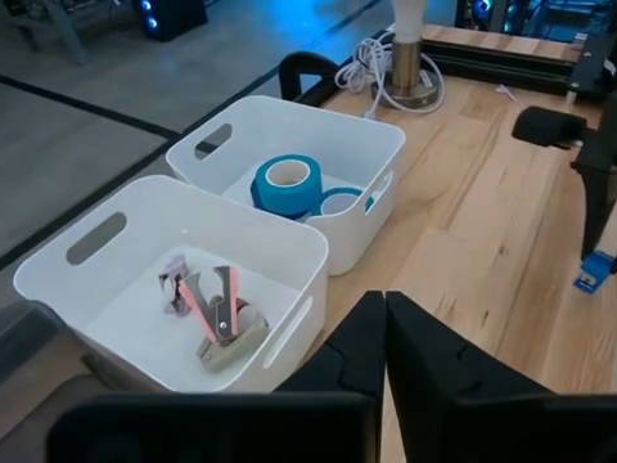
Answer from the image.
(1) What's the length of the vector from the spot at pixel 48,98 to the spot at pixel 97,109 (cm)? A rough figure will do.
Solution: roughly 44 cm
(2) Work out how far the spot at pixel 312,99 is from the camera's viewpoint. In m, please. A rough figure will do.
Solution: Estimated at 0.58 m.
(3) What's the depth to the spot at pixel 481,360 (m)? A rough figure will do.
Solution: The depth is 0.07 m.
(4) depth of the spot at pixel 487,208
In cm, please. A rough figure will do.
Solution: Around 41 cm.
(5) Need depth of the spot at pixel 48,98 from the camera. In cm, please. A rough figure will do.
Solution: Approximately 273 cm.
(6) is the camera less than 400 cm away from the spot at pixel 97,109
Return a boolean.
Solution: true
